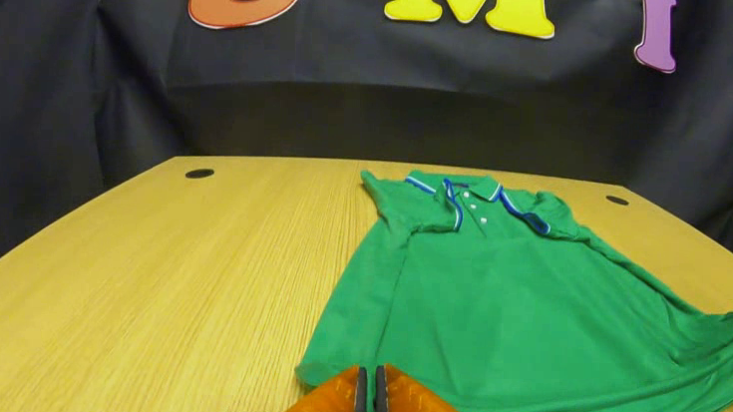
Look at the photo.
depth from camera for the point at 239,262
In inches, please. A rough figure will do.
10 inches
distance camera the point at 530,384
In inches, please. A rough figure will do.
6 inches
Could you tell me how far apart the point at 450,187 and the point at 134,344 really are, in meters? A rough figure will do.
0.40 meters
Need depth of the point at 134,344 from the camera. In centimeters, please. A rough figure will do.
15 centimeters
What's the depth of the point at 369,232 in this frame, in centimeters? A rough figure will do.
32 centimeters
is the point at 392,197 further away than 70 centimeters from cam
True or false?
false
